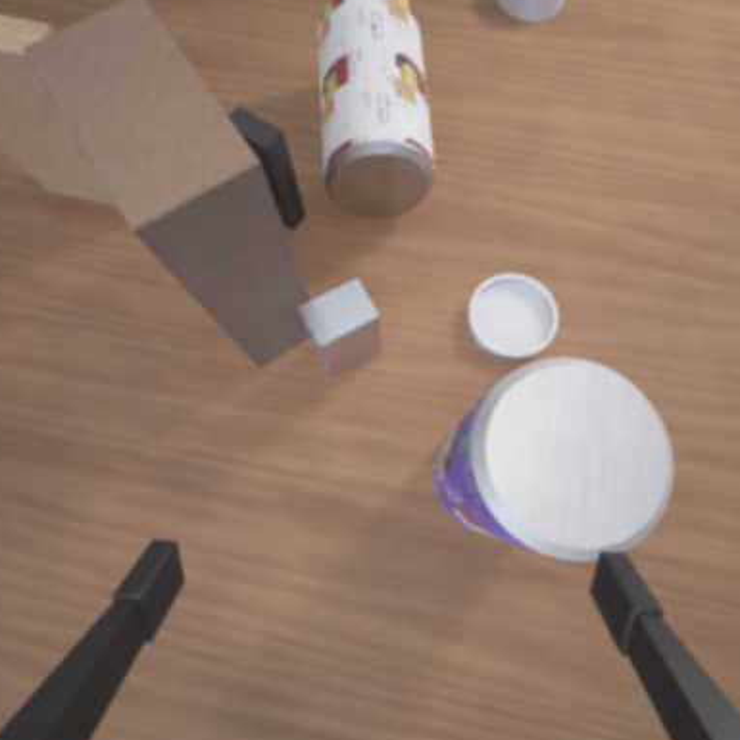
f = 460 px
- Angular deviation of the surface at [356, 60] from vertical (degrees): 73
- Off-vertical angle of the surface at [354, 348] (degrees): 0
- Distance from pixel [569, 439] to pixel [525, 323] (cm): 15.1
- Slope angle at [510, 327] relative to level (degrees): 0
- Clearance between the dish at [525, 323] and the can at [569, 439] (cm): 3.7
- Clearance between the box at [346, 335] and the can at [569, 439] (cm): 6.4
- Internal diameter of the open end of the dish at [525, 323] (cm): 4.9
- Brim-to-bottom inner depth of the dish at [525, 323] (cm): 0.7
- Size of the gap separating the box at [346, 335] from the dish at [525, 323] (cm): 5.7
